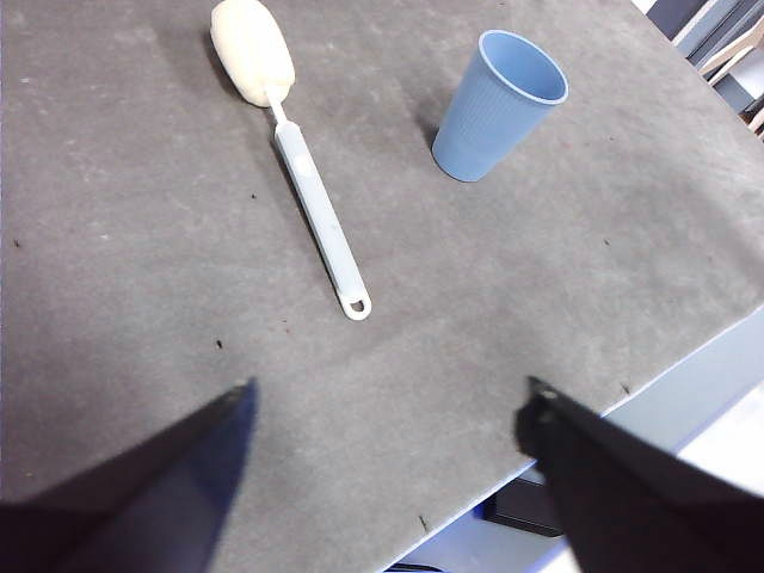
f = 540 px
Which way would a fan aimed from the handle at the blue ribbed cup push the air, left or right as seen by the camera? right
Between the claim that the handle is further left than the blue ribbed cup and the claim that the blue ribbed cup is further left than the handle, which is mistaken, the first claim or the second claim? the second claim
